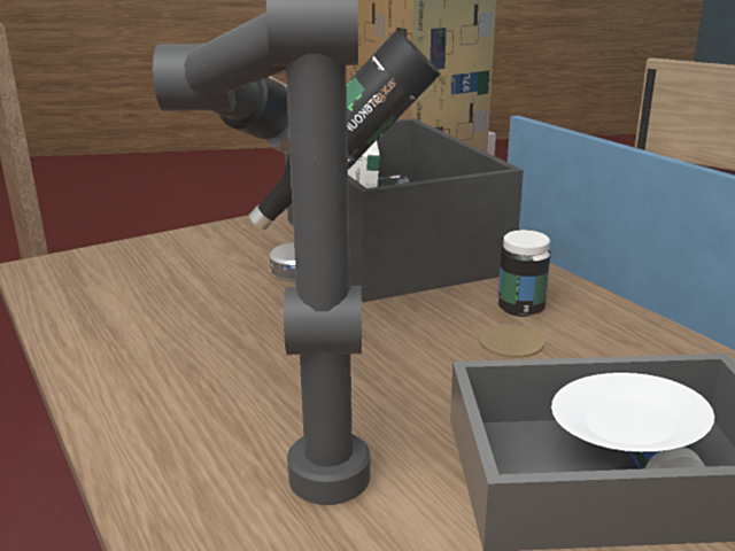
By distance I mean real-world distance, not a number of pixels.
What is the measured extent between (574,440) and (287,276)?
538 mm

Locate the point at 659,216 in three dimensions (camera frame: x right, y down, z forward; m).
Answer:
(0.552, -0.112, 1.456)

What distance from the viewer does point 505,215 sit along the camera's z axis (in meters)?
1.170

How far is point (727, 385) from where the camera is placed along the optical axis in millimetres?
817

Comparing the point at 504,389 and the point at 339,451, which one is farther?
the point at 504,389

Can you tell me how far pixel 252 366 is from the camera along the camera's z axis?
0.968m

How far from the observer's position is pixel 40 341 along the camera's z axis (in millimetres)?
1031

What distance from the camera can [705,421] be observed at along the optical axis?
715 millimetres

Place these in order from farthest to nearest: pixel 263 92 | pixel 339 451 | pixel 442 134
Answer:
pixel 442 134 > pixel 263 92 > pixel 339 451

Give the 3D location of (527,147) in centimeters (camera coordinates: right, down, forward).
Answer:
(35.9, -28.7, 172.8)

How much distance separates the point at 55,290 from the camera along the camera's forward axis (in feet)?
3.858

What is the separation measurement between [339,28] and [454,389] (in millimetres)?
413

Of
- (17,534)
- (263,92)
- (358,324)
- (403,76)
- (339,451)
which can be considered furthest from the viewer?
(17,534)

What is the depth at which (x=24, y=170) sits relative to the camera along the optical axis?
6.739 ft

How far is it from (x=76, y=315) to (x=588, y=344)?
713 millimetres

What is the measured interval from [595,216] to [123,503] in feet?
3.815

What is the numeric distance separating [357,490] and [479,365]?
189 mm

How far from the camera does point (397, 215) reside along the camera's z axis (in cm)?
109.8

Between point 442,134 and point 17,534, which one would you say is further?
point 17,534

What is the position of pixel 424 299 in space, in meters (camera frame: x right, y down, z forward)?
(0.084, 0.035, 1.141)

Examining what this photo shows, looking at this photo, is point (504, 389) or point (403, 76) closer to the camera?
point (504, 389)

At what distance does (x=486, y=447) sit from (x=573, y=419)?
0.112 m

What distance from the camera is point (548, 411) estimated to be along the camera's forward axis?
0.847 metres
